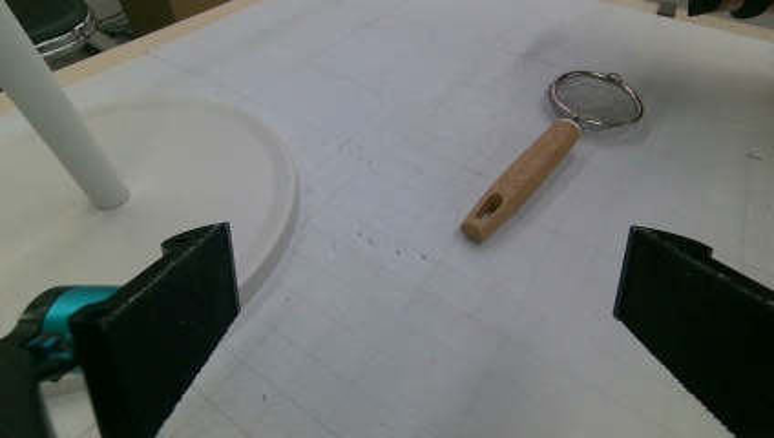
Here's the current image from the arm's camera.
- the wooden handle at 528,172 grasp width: 2cm
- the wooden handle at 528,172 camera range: 24cm
